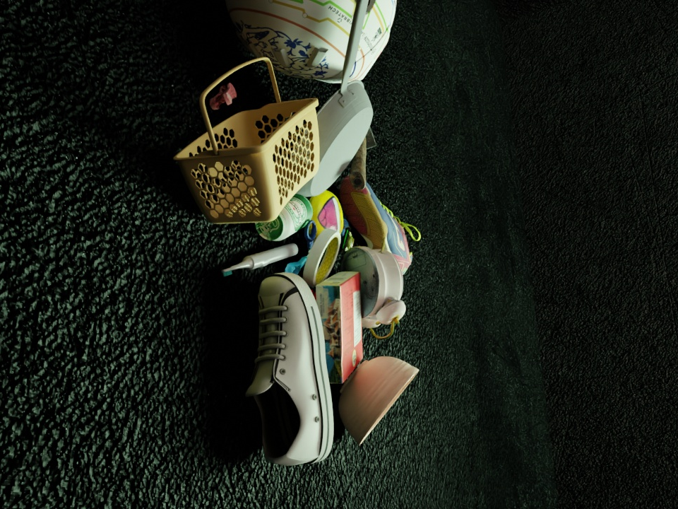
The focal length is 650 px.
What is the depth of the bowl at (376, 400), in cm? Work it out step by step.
Edge pixels: (407, 362), (350, 434)
Physical size parallel to the image plane ≈ 14.4 cm
Size in pixels = √((407 − 350)² + (434 − 362)²) = 92 px
Depth = focal length × physical size ÷ size in pixels = 650 × 14.4 ÷ 92 = 101.7 cm
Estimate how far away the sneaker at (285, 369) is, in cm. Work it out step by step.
Edge pixels: (274, 274), (297, 464)
Physical size parallel to the image plane ≈ 24.1 cm
Size in pixels = √((297 − 274)² + (464 − 274)²) = 191 px
Depth = focal length × physical size ÷ size in pixels = 650 × 24.1 ÷ 191 = 82.0 cm
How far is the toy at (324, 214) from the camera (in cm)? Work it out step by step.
Edge pixels: (327, 190), (334, 230)
Physical size parallel to the image plane ≈ 6.7 cm
Size in pixels = √((334 − 327)² + (230 − 190)²) = 41 px
Depth = focal length × physical size ÷ size in pixels = 650 × 6.7 ÷ 41 = 106.2 cm
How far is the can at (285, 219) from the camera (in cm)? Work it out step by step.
Edge pixels: (262, 237), (310, 203)
Physical size parallel to the image plane ≈ 8.5 cm
Size in pixels = √((310 − 262)² + (237 − 203)²) = 59 px
Depth = focal length × physical size ÷ size in pixels = 650 × 8.5 ÷ 59 = 93.6 cm
